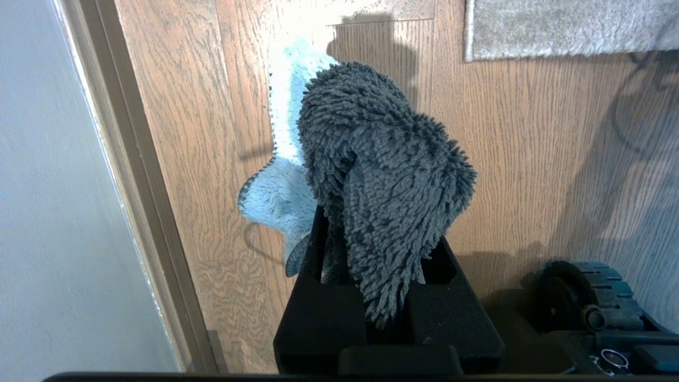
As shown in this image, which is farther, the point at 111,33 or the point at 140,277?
the point at 140,277

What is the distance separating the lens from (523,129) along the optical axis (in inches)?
17.70

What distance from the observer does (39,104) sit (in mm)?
313

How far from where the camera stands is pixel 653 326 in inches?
15.74

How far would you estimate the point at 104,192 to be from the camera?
39.3 cm

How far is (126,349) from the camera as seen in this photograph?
426 millimetres

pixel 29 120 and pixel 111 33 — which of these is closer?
pixel 29 120

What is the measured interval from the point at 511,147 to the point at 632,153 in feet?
0.537

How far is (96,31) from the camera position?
14.52 inches

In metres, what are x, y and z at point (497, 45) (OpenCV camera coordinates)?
(0.186, -0.180, 0.401)

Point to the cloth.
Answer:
(382, 175)

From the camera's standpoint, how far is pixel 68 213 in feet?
1.126

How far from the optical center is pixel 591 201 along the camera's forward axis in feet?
1.609

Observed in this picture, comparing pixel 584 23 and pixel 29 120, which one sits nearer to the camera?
pixel 29 120

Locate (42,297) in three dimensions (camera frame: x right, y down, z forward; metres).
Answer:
(-0.268, 0.088, 0.313)

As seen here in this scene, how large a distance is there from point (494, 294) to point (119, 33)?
639 mm

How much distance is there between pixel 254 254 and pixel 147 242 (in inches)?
5.92

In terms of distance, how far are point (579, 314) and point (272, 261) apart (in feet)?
1.345
